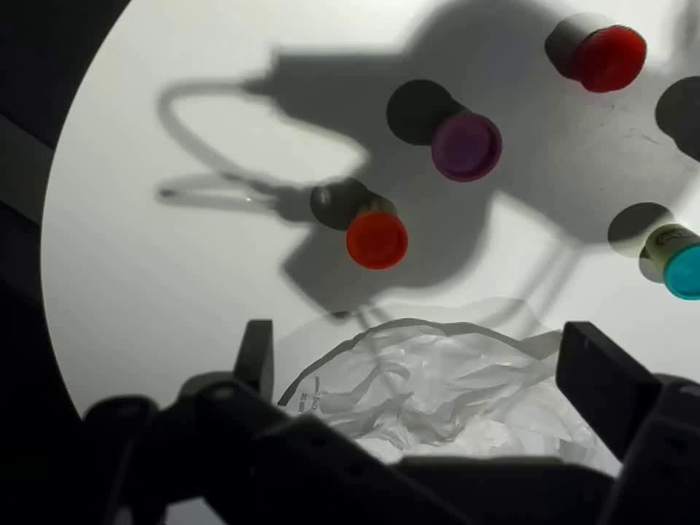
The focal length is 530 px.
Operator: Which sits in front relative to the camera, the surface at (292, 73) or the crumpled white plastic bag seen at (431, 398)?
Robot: The surface at (292, 73)
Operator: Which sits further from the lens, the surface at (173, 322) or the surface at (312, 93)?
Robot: The surface at (173, 322)
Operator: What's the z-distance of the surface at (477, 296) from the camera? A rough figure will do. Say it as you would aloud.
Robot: Fifty-two centimetres
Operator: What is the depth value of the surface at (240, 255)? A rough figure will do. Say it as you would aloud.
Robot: Fifty-two centimetres
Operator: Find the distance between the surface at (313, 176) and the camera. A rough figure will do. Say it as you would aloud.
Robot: Forty-eight centimetres
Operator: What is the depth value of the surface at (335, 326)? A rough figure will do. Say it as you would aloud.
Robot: Fifty-five centimetres
